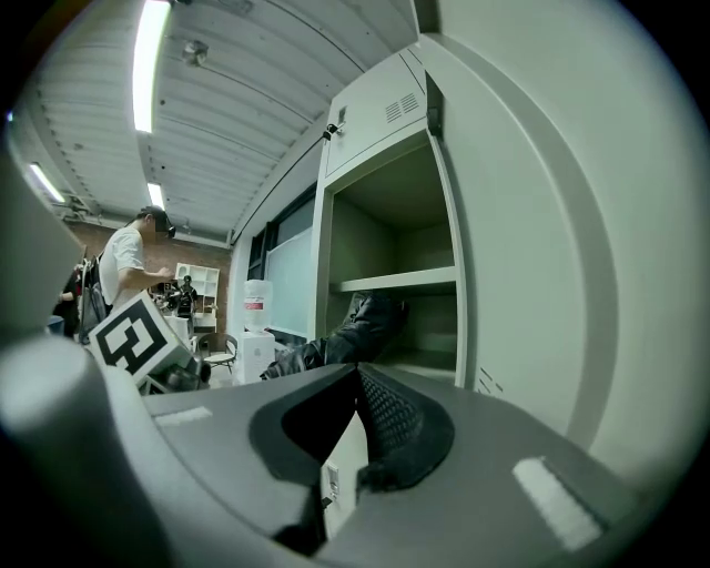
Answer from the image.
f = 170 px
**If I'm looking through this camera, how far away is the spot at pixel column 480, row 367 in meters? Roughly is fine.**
0.12 m

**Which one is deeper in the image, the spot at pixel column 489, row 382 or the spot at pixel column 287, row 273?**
the spot at pixel column 287, row 273

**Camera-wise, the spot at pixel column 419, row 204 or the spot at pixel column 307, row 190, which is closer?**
the spot at pixel column 419, row 204

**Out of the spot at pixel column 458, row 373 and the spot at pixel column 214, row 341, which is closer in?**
the spot at pixel column 458, row 373

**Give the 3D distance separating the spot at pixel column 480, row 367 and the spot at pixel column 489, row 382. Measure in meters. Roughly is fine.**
0.02 m

